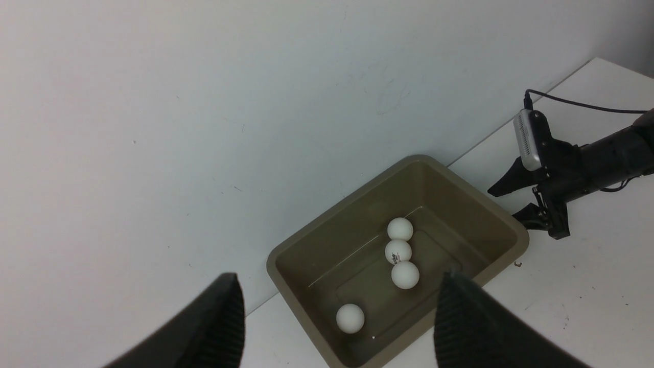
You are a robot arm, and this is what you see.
### camera distance: the bin near (286, 255) less than the surface at (501, 118)? True or false?
true

### Check whether the distance from the camera to the surface at (339, 328) exceeds 49 inches. True or false?
false

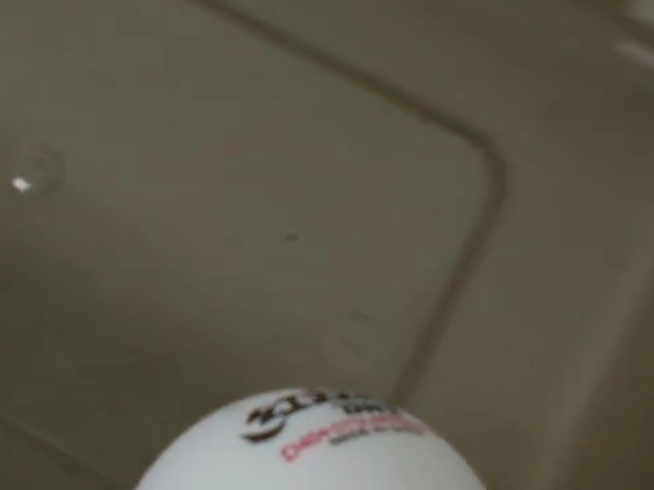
### Check whether the distance from the camera to the surface at (189, 111) exceeds 4.5 inches. True or false?
true

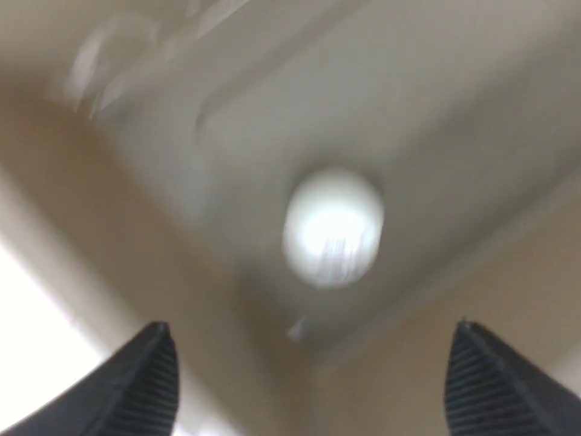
### Check whether the distance from the camera to the surface at (71, 247) exceeds 9 inches. True or false?
false

